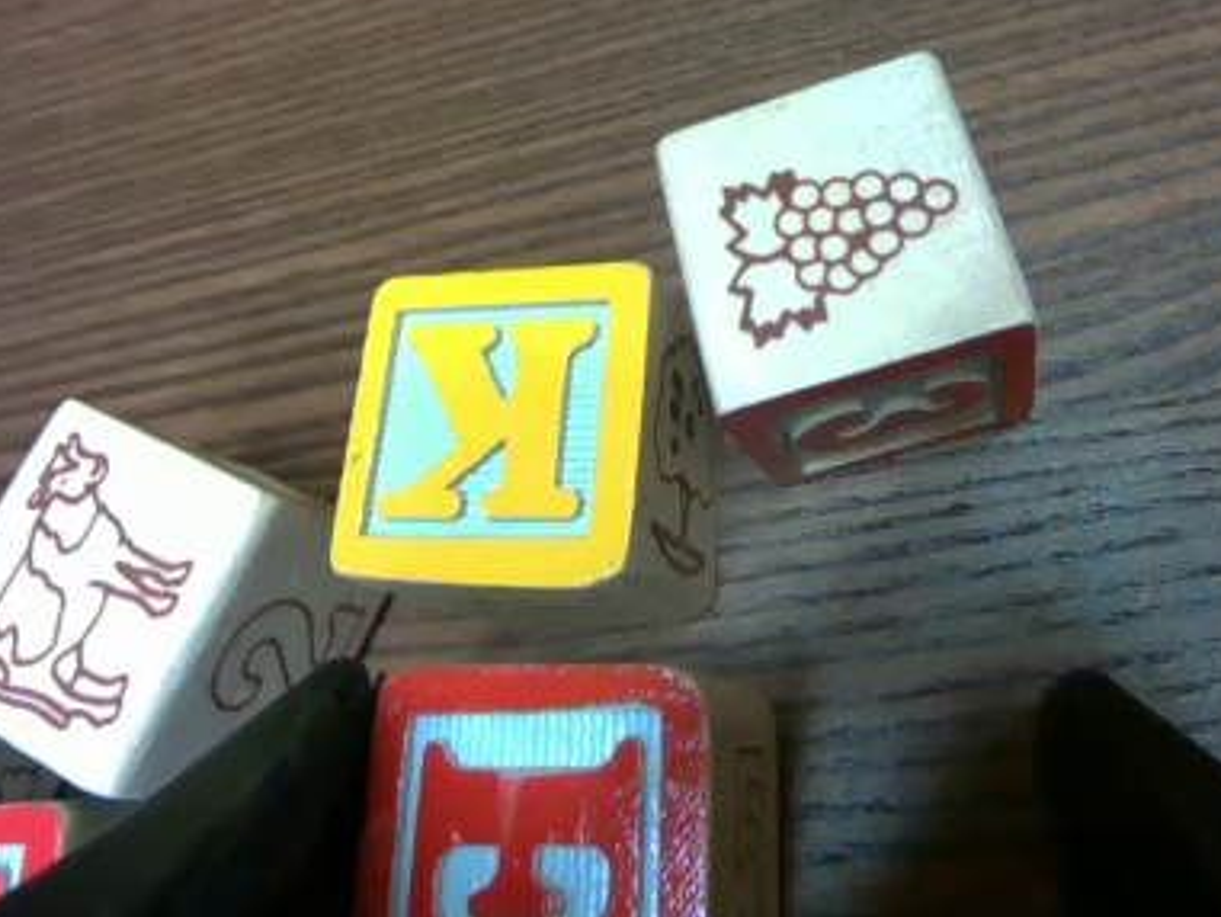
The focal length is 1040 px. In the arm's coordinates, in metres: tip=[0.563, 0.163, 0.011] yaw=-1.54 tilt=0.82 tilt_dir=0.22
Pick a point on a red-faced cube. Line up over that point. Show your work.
Red-faced cube: at (860, 299)
Going straight down, the gripper lands at: (738, 720)
Offset right in the image ~ 0.013 m
Offset up in the image ~ 0.036 m
Image right, in the arm's axes = (cos(yaw), sin(yaw)) = (cos(-1.54), sin(-1.54)) = (0.031, -1.000)
Image up, in the arm's axes = (-sin(yaw), cos(yaw)) = (1.000, 0.031)
Move = offset right * image right + offset up * image up = 0.013 * (0.031, -1.000) + 0.036 * (1.000, 0.031) = (0.036, -0.012) m
Goal = tip + move = (0.563, 0.163) + (0.036, -0.012) = (0.599, 0.151) m
Length of the move = sqrt(0.036**2 + (-0.012)**2) = 0.038 m
Already lined up (within 0.02 m)? 0.038 >= 0.02, so no
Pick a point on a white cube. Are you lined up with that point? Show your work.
White cube: at (149, 604)
Going straight down, the gripper lands at: (738, 720)
Offset right in the image ~ -0.055 m
Offset up in the image ~ 0.010 m
Image right, in the arm's axes = (cos(yaw), sin(yaw)) = (cos(-1.54), sin(-1.54)) = (0.031, -1.000)
Image up, in the arm's axes = (-sin(yaw), cos(yaw)) = (1.000, 0.031)
Move = offset right * image right + offset up * image up = -0.055 * (0.031, -1.000) + 0.010 * (1.000, 0.031) = (0.008, 0.055) m
Goal = tip + move = (0.563, 0.163) + (0.008, 0.055) = (0.571, 0.218) m
Length of the move = sqrt(0.008**2 + 0.055**2) = 0.056 m
Lined up (within 0.02 m)? 0.056 >= 0.02, so no
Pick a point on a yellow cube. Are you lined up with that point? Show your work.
Yellow cube: at (533, 450)
Going straight down, the gripper lands at: (738, 720)
Offset right in the image ~ -0.016 m
Offset up in the image ~ 0.024 m
Image right, in the arm's axes = (cos(yaw), sin(yaw)) = (cos(-1.54), sin(-1.54)) = (0.031, -1.000)
Image up, in the arm's axes = (-sin(yaw), cos(yaw)) = (1.000, 0.031)
Move = offset right * image right + offset up * image up = -0.016 * (0.031, -1.000) + 0.024 * (1.000, 0.031) = (0.024, 0.017) m
Goal = tip + move = (0.563, 0.163) + (0.024, 0.017) = (0.587, 0.180) m
Length of the move = sqrt(0.024**2 + 0.017**2) = 0.029 m
Lined up (within 0.02 m)? 0.029 >= 0.02, so no
